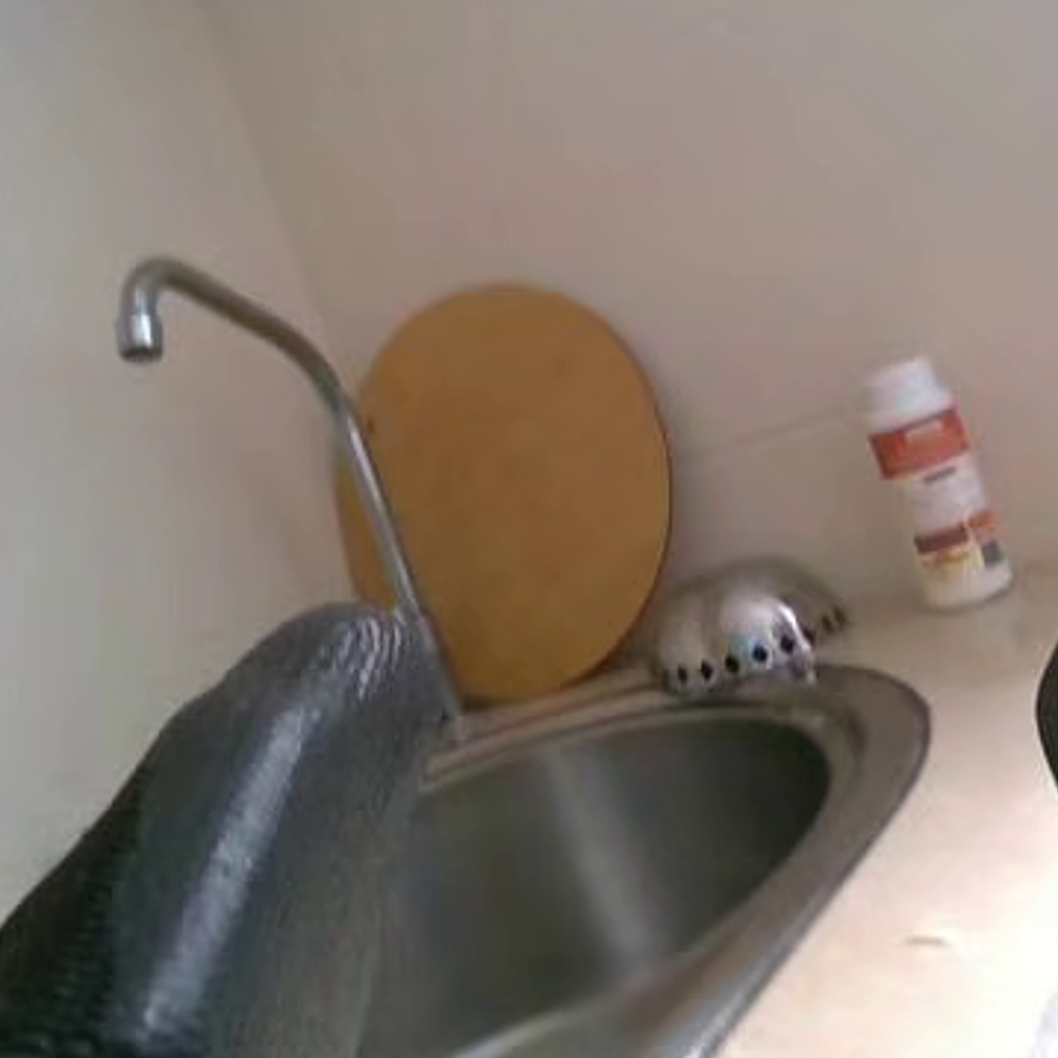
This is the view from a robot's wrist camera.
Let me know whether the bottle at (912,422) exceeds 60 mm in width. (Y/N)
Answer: N
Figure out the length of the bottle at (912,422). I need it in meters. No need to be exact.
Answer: 0.13 m
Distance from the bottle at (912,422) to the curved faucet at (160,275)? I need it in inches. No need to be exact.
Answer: 16 in
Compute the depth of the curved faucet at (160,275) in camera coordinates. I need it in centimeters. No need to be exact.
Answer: 66 cm
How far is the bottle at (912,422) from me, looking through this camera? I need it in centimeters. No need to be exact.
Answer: 63 cm
